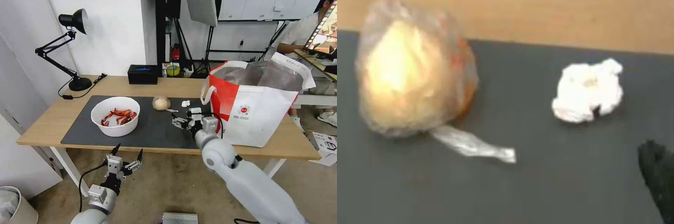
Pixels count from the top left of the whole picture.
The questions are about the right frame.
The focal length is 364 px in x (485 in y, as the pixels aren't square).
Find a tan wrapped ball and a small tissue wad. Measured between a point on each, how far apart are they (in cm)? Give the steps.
Tan wrapped ball: at (416, 68), depth ≈ 27.4 cm
Small tissue wad: at (589, 90), depth ≈ 28.6 cm
Difference in the image plane ≈ 13.5 cm
Depth difference = 28.6 - 27.4 = 1.2 cm
Distance = √(difference in the image plane² + depth difference²) = √(13.5² + 1.2²) = 13.6 cm
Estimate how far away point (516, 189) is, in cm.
25.0
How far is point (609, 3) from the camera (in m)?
0.419
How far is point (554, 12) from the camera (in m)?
0.417
